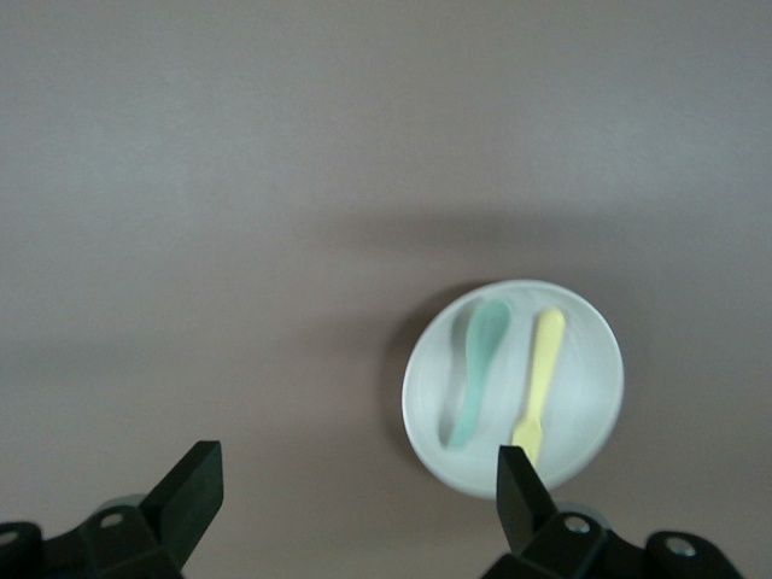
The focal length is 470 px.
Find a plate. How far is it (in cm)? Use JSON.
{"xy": [583, 404], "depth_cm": 43.6}
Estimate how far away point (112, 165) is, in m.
0.356
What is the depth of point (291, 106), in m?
0.362
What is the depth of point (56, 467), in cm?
39.7
